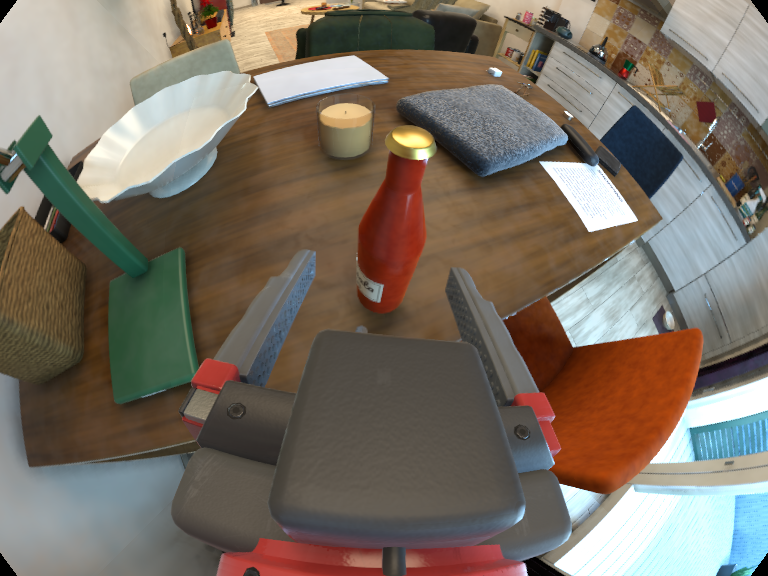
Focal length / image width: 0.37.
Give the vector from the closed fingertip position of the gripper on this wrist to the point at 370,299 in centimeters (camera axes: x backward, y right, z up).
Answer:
(-13.9, -1.4, -2.3)

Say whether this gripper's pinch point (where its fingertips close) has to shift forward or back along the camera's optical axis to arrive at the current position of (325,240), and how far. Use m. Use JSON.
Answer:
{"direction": "forward", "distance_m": 0.213}

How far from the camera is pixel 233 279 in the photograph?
0.343m

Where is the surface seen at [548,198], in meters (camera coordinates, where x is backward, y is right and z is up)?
(-0.476, 0.329, 0.179)

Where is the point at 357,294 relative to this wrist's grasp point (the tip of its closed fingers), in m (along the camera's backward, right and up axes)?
(-0.174, -0.031, -0.018)

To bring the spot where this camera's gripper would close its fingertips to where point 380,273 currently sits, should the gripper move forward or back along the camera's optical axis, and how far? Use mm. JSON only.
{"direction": "forward", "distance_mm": 80}

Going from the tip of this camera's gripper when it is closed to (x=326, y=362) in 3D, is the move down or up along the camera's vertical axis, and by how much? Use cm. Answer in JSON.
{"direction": "down", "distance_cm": 2.2}

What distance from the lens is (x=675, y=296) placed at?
1280 mm

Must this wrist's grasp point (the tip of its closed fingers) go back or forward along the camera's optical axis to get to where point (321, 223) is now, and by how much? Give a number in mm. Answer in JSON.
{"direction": "forward", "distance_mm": 225}

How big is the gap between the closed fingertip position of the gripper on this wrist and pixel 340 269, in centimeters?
20.5

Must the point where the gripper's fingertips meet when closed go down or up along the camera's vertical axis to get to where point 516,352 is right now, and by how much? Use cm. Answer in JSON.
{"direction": "down", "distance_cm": 3.6}

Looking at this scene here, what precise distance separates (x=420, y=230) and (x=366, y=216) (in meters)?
0.044

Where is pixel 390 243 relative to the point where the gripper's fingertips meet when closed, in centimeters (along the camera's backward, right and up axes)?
(-4.5, 0.6, 2.4)

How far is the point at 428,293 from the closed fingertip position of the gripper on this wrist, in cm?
20.3

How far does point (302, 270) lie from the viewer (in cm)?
13.8

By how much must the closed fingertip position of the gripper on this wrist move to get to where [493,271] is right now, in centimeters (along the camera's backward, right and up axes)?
(-21.9, 16.0, 1.4)

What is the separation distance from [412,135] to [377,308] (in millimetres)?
213

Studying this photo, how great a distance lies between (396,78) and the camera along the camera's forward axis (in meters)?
0.631

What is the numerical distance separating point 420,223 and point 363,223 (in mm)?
47

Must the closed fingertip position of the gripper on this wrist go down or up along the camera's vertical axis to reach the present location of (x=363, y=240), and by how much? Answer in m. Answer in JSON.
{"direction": "up", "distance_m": 0.029}
